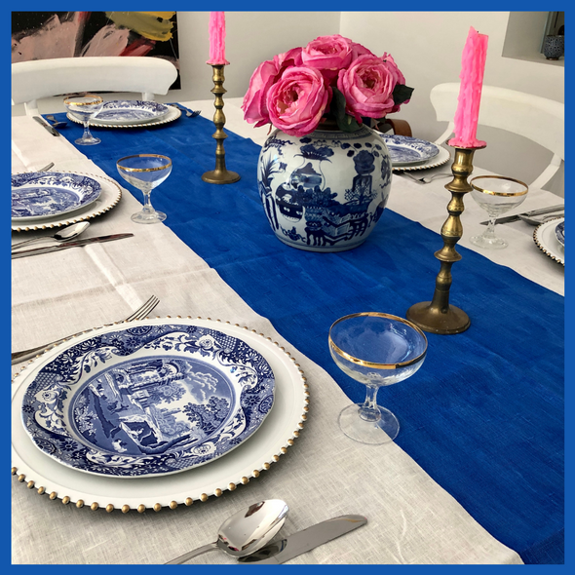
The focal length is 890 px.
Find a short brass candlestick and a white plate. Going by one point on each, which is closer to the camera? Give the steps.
Short brass candlestick: pixel (447, 255), depth ~ 113.5 cm
White plate: pixel (175, 482), depth ~ 89.1 cm
Comparison: 89.1 < 113.5
Closer to the camera: white plate
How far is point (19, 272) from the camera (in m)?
1.26
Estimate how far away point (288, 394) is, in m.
0.99
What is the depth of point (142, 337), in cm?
107.1
